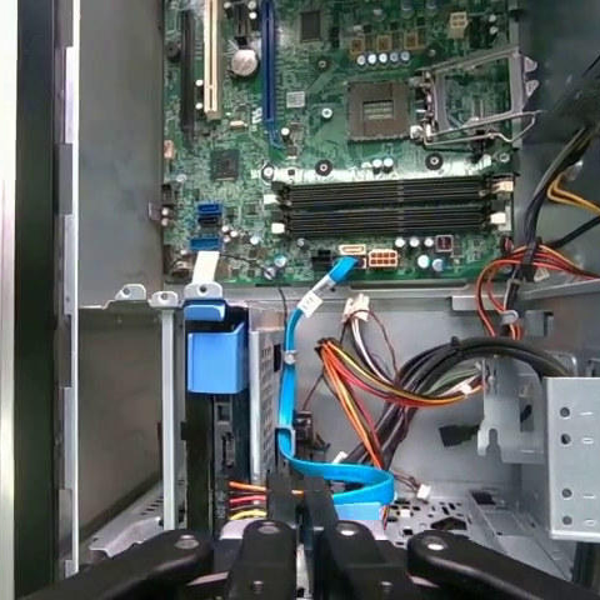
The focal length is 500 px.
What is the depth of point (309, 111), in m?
0.354
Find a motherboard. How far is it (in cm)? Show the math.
Position in the image: (340, 128)
Edge pixels: (164, 142), (511, 142)
Span in the image = 511 - 164 = 347 px
Real span: about 24.2 cm
Distance = focal length * real span / span in the image = 500 * 24.2 / 347 = 34.9 cm
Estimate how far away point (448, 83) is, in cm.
33.4
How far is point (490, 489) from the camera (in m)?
0.336
